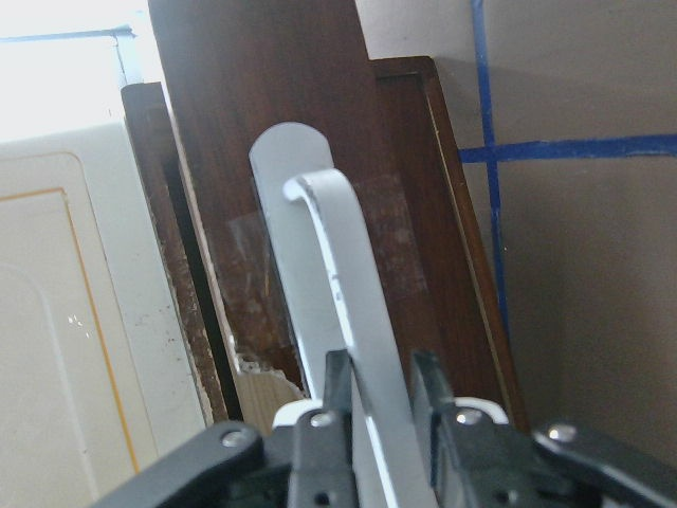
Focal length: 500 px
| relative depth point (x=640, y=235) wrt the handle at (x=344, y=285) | 9.8 centimeters |
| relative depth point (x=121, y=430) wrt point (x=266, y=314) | 9.5 centimeters |
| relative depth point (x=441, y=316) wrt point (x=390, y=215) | 14.0 centimeters |
